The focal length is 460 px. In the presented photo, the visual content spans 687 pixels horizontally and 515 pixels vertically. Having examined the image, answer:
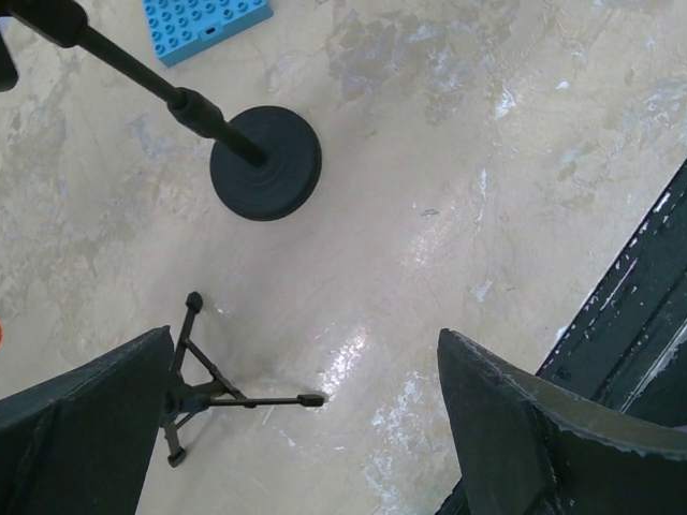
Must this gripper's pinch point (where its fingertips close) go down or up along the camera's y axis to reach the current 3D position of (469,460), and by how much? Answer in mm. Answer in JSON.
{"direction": "down", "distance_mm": 25}

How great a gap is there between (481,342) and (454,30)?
0.905ft

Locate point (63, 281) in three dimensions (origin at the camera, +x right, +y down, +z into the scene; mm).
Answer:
(-302, 26, 485)

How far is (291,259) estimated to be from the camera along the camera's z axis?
427 millimetres

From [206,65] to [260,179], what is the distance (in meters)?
0.148

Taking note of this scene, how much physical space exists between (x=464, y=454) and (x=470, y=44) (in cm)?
38.6

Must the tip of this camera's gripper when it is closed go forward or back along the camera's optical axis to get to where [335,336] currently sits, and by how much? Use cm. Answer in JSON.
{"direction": "forward", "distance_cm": 26.2}

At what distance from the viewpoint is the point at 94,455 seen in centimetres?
9.4

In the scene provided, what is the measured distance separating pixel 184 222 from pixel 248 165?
91mm

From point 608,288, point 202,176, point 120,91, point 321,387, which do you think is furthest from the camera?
point 120,91

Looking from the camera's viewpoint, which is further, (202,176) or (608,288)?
(202,176)

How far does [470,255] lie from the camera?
39.0 cm

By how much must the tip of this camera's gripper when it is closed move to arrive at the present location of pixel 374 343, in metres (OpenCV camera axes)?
(0.039, 0.049, 0.253)

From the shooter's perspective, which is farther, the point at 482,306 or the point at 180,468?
the point at 180,468

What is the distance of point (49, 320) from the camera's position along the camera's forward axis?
19.04 inches

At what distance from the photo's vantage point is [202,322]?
0.441 m

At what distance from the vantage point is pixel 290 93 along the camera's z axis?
1.467ft

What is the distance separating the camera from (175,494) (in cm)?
42.7

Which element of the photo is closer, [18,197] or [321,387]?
[321,387]

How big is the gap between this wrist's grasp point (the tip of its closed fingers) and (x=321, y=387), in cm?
27.4

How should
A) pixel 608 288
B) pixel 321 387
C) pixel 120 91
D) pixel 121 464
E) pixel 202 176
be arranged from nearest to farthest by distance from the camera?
pixel 121 464, pixel 608 288, pixel 321 387, pixel 202 176, pixel 120 91

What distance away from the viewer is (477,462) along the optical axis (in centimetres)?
11.0

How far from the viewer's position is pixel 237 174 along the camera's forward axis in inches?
17.11

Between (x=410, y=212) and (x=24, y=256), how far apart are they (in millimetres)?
429

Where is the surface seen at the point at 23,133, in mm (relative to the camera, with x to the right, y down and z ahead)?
(-375, -145, 523)

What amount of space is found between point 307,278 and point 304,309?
2.8cm

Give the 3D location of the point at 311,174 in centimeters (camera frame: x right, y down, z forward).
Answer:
(-2.9, -7.6, 42.1)
